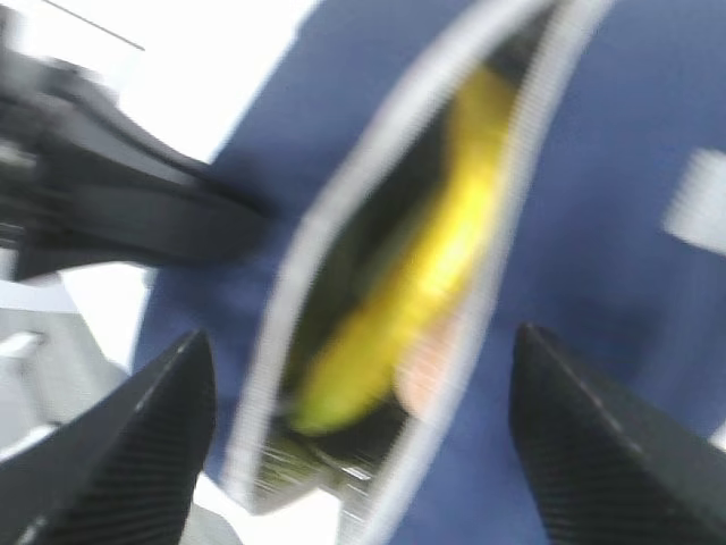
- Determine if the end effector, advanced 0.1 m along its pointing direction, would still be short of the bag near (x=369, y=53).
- no
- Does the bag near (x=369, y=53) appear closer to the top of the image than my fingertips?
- yes
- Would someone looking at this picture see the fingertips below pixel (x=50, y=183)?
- yes
